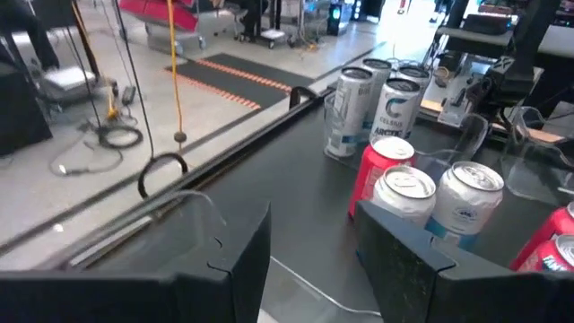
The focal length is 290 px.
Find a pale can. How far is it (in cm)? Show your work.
Location: (405, 187)
Edge pixels: (380, 178), (434, 205)
Apparent size = √((434 − 380)² + (205 − 178)²) = 60 px
Physical size ≈ 6.0 cm
Depth = focal length × physical size / apparent size = 290 × 6.0 / 60 = 29.0 cm
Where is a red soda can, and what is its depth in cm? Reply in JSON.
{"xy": [551, 258], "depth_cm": 24.9}
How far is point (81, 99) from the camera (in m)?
2.476
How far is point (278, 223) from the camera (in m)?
0.409
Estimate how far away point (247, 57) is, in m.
3.746
